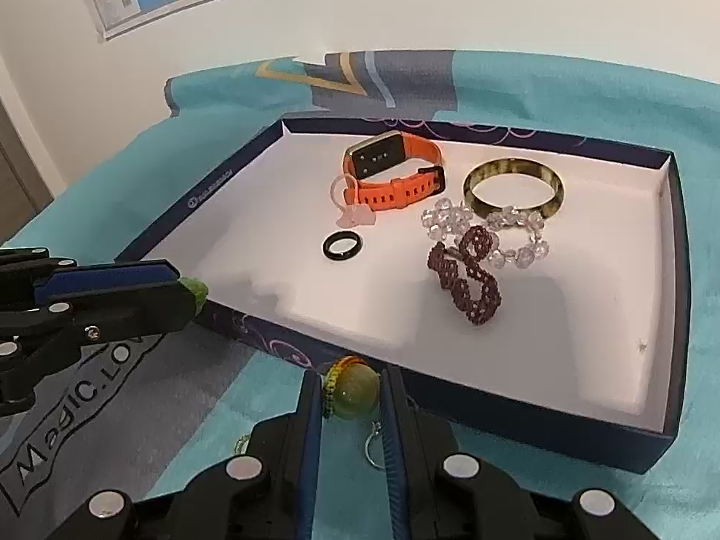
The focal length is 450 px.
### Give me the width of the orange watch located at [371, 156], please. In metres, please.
The real-world width of the orange watch located at [371, 156] is close to 0.064 m.

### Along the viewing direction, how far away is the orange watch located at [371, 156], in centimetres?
From the viewpoint of this photo, the orange watch located at [371, 156] is 29.8 cm away.

